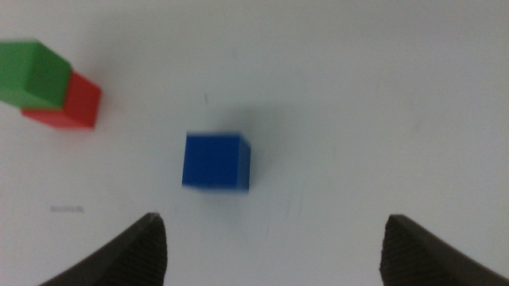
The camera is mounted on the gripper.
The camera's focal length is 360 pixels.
Input: Does the end effector need a leftward or rightward shift to align with the blue cube? Answer in JSON.
Output: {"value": "left"}
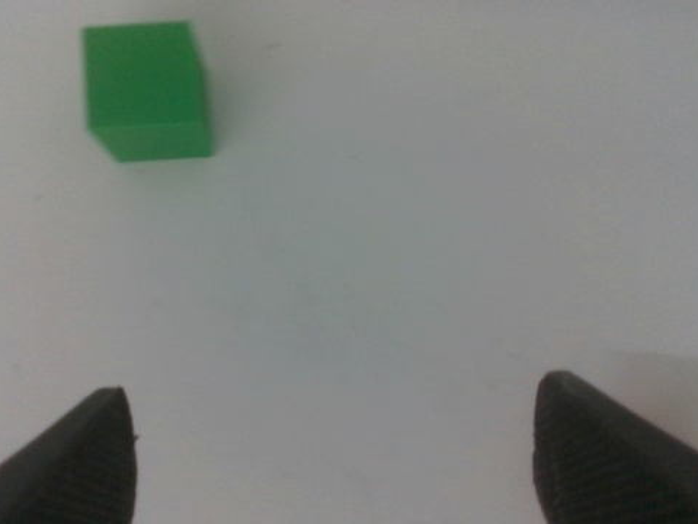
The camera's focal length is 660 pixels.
Input: Does the end effector need a leftward or rightward shift to align with the green cube at (x=147, y=90)? Answer in JSON.
Output: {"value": "left"}
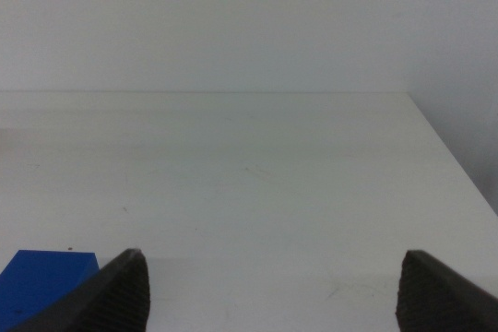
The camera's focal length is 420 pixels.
Input: Does the end effector need a leftward or rightward shift to align with the blue cube at (x=34, y=290)? Answer in JSON.
Output: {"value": "left"}
